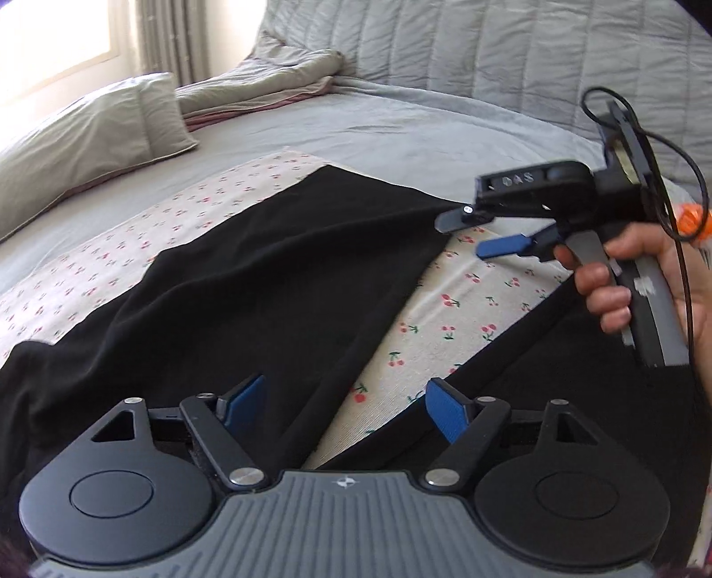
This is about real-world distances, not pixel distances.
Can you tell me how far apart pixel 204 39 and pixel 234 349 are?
2404 mm

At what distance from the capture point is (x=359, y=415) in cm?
18.7

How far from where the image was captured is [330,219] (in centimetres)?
33.7

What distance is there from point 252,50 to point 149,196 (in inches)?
44.05

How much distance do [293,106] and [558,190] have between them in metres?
0.843

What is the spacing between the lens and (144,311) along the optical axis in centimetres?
21.7

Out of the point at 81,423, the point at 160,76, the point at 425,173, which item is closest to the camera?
the point at 81,423

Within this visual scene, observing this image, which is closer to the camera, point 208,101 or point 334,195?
point 334,195

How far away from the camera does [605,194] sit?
157mm

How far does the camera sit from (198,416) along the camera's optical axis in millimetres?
85

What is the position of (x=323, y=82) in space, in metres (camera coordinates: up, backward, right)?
(0.700, -0.878, -0.073)

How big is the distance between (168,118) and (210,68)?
5.793 ft

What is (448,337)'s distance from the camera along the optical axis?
0.229 metres

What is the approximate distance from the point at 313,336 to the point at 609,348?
0.791 feet

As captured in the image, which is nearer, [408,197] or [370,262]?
[370,262]

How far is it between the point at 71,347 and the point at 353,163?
0.433 m

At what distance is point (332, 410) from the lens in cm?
18.3

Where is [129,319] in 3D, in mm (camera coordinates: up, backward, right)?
(-12, -209, -163)

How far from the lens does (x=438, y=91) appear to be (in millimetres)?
754

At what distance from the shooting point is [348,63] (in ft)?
2.931

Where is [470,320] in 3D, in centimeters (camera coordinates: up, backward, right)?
(-1.3, -24.1, 9.5)

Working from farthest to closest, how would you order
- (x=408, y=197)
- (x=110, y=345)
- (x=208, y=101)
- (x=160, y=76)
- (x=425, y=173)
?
(x=208, y=101)
(x=160, y=76)
(x=425, y=173)
(x=408, y=197)
(x=110, y=345)

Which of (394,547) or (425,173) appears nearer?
(394,547)
